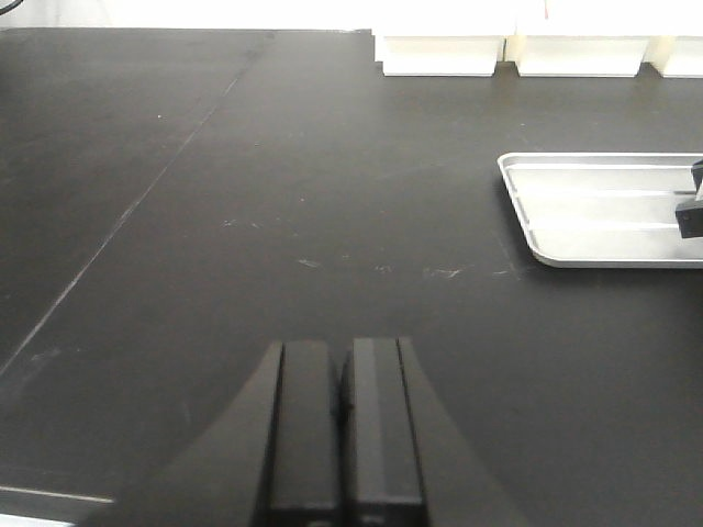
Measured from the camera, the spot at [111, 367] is 295 millimetres away.
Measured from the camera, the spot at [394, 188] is 440 millimetres away.
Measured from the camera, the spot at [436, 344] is 301 millimetres away.
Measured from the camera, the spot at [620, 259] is 340 millimetres away.
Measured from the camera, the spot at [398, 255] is 367 millimetres away.
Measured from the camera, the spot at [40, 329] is 320 millimetres away.
